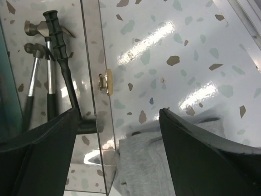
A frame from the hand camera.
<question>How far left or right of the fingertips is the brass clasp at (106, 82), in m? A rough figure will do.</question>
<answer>Left 0.02 meters.</answer>
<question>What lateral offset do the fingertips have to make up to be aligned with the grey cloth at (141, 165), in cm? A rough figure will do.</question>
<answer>Right 4 centimeters.</answer>
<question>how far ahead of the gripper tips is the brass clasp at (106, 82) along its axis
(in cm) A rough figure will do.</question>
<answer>9 centimeters.</answer>
